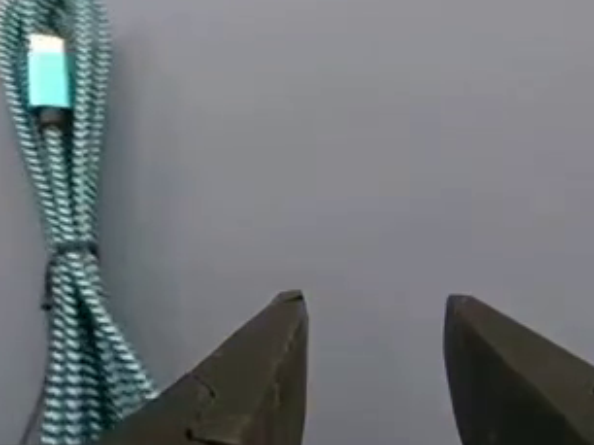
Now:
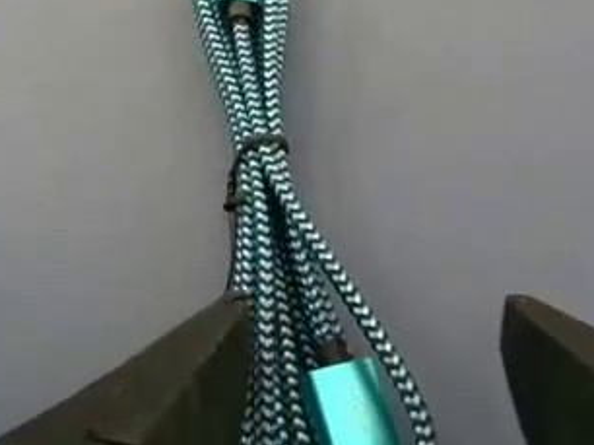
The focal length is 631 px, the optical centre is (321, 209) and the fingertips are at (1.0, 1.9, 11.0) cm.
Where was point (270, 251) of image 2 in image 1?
[78, 354]
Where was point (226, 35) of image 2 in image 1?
[38, 141]
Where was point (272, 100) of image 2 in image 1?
[83, 205]
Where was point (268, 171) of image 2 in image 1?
[76, 277]
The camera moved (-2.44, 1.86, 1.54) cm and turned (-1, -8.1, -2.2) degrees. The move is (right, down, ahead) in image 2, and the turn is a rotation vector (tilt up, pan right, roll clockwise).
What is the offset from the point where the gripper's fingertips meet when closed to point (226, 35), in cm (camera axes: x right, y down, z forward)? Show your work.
Match in image 1: (38, 141)
Lens distortion: small
With the camera's turn undone = (38, 141) rotated by (1, 8.1, 2.2) degrees = (142, 125)
Shift in y = 125 - 35 = 90 px
Pixels from centre = 125 - 209 = -84 px
Depth = (focal length · move down - pixels from centre · move ahead) / shift = (631 · 1.86 - (-84) · 1.54) / 90 = (1173.66 - (-129.36)) / 90 = 1303.02 / 90 = 14.5 cm
Right of the camera = (x - centre x) · depth / focal length = (226 - 321) · 14.5 / 631 = -2.2 cm
Down from the camera = (y - centre y) · depth / focal length = (35 - 209) · 14.5 / 631 = -4.0 cm
Offset = (right, down, depth) - fingertips = (-2.2, -4.0, 14.5) - (1.0, 1.9, 11.0) = (-3.2, -5.9, 3.5) cm
Would the fingertips close on that exact spot? no
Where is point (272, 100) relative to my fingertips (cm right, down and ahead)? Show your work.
Match in image 1: (83, 205)
Lens distortion: small
With the camera's turn undone = (83, 205) rotated by (1, 8.1, 2.2) degrees = (181, 187)
Shift in x = 181 - 272 = -91 px
Pixels from centre = 181 - 321 = -140 px
Depth = (focal length · move right - pixels from centre · move ahead) / shift = (631 · (-2.44) - (-140) · 1.54) / (-91) = (-1539.64 - (-215.6)) / (-91) = -1324.04 / (-91) = 14.5 cm
Right of the camera = (x - centre x) · depth / focal length = (272 - 321) · 14.5 / 631 = -1.1 cm
Down from the camera = (y - centre y) · depth / focal length = (100 - 209) · 14.5 / 631 = -2.5 cm
Offset = (right, down, depth) - fingertips = (-1.1, -2.5, 14.5) - (1.0, 1.9, 11.0) = (-2.1, -4.4, 3.5) cm
Would the fingertips close on that exact spot? no
